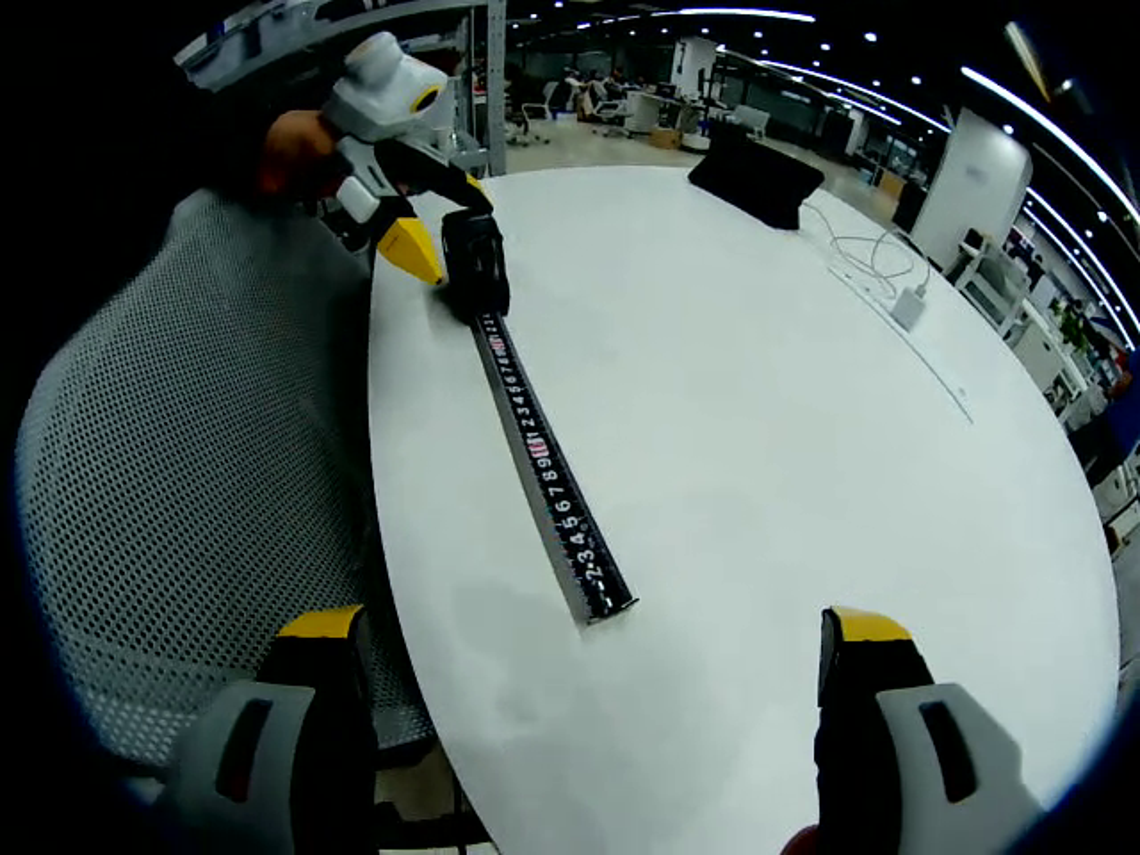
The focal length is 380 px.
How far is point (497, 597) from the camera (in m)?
0.180
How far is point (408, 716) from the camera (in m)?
0.133
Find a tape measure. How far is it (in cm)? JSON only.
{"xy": [583, 561], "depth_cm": 18.1}
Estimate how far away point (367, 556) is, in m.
0.196
